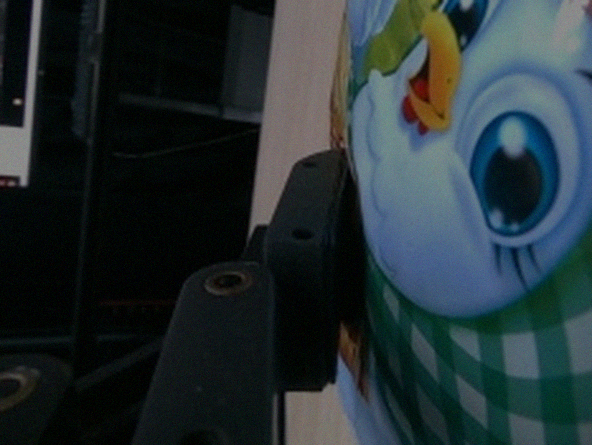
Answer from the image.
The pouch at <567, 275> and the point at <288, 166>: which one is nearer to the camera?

The pouch at <567, 275>.

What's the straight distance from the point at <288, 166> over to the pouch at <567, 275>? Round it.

Around 0.41 m.

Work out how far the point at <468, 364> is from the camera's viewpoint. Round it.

Around 0.07 m.

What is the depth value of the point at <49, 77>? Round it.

Around 1.68 m.

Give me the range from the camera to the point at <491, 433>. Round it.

Around 0.07 m.

